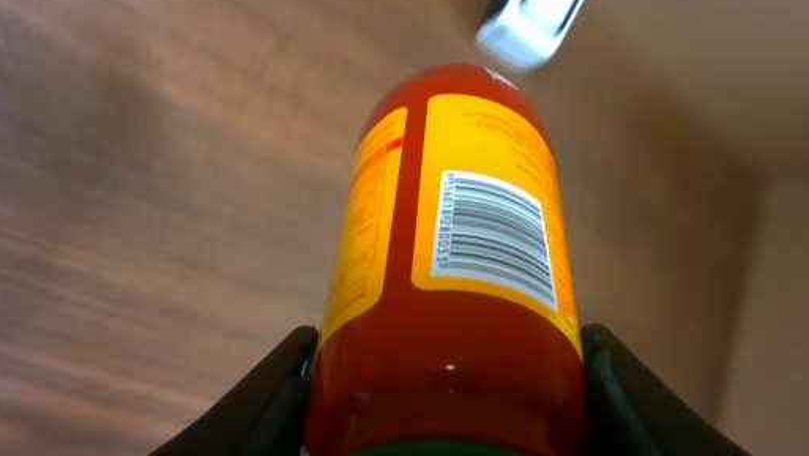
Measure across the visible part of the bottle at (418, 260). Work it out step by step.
True span ≈ 4.3 cm
Endpoints: (338, 260), (566, 260)
Apparent span = 566 - 338 = 228 px
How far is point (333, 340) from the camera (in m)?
0.080
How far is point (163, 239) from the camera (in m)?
0.420
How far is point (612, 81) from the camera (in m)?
0.744
